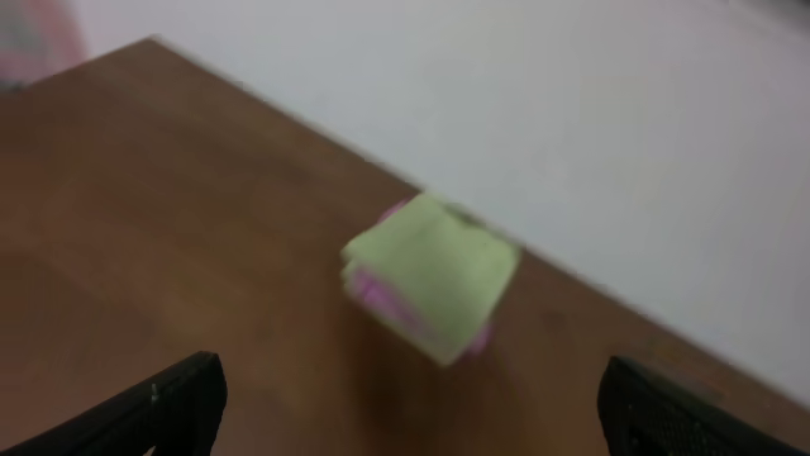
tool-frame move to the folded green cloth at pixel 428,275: right 0.022 m, down 0.172 m, forward 0.311 m
